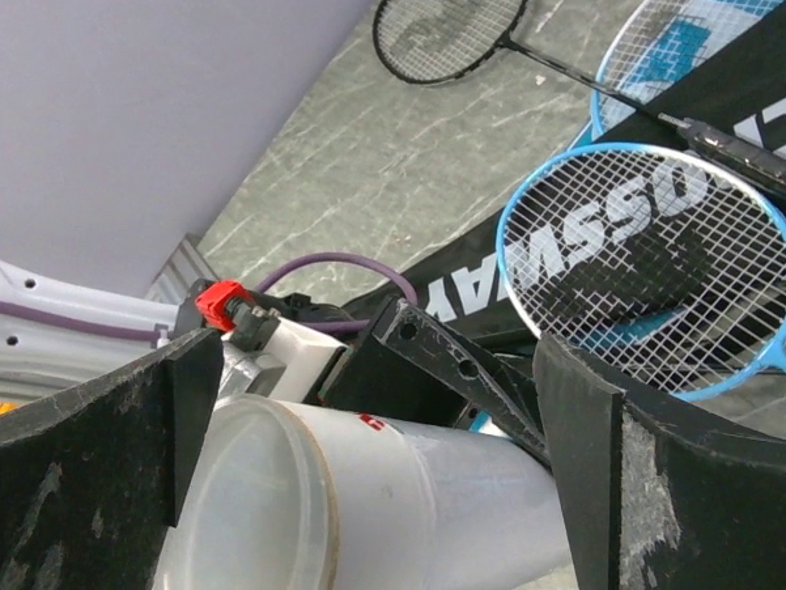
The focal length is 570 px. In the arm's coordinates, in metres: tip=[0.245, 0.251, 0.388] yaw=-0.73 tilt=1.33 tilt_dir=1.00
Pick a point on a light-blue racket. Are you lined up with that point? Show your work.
Light-blue racket: at (641, 236)
Going straight down, the gripper lands at: (643, 455)
Error right in the image ~ 0.025 m
Error up in the image ~ 0.173 m
Image right, in the arm's axes = (cos(yaw), sin(yaw)) = (cos(-0.73), sin(-0.73)) = (0.745, -0.667)
Image up, in the arm's axes = (-sin(yaw), cos(yaw)) = (0.667, 0.745)
Move = error right * image right + error up * image up = 0.025 * (0.745, -0.667) + 0.173 * (0.667, 0.745) = (0.134, 0.112) m
New position = tip + move = (0.245, 0.251) + (0.134, 0.112) = (0.379, 0.363) m
Distance to move = sqrt(0.134**2 + 0.112**2) = 0.175 m
Lined up (within 0.02 m)? 0.175 >= 0.02, so no
